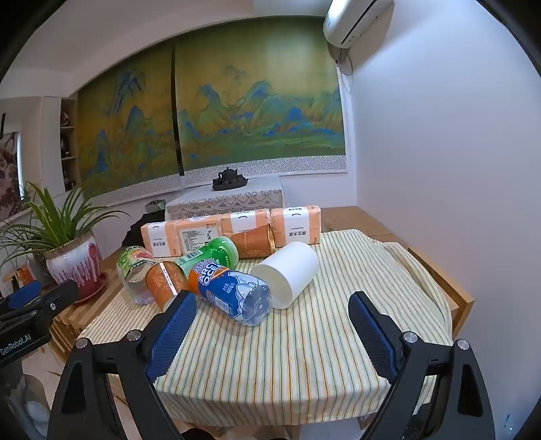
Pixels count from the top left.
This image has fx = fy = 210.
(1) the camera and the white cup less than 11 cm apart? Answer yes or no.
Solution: no
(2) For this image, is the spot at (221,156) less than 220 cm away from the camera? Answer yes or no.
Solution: yes
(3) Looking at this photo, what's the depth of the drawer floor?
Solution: I don't see the drawer floor anywhere in the frame.
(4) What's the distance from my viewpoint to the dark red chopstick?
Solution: I'd need a view that shows the dark red chopstick, and this one doesn't.
